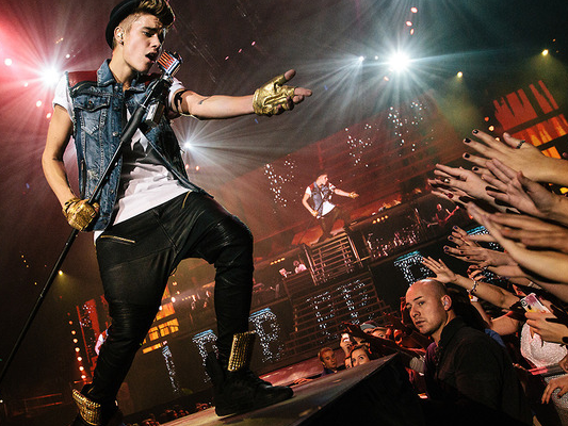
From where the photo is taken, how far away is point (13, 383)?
11.0m

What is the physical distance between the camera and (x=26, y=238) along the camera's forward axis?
36.7 feet

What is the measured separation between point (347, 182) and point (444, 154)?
12.6 feet

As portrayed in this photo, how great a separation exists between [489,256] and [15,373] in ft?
45.5

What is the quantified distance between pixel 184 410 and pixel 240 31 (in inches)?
453

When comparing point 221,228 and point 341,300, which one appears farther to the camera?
point 341,300

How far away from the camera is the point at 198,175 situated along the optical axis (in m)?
19.9

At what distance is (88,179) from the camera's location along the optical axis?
80.7 inches

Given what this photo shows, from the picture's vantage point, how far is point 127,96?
2184 mm

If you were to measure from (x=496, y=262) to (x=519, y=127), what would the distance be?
52.9ft

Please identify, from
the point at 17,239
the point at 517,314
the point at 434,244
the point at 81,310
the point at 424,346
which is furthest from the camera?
the point at 81,310

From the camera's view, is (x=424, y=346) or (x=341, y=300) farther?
(x=341, y=300)

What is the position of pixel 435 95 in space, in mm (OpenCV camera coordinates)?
(6257, -4884, 17287)

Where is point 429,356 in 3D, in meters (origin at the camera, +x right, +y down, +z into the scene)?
(1.31, 1.31, 3.59)

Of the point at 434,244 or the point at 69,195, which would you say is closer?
the point at 69,195

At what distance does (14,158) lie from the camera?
29.8 ft

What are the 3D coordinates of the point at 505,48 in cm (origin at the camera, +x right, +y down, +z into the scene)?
(864, -643, 1663)

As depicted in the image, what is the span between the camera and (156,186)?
2044 mm

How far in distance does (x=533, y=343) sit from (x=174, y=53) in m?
4.86

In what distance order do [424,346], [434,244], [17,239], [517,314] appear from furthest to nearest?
[434,244] > [17,239] > [424,346] > [517,314]

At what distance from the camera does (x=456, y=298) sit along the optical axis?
388cm

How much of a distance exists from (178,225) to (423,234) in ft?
41.9

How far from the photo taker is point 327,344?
12.9m
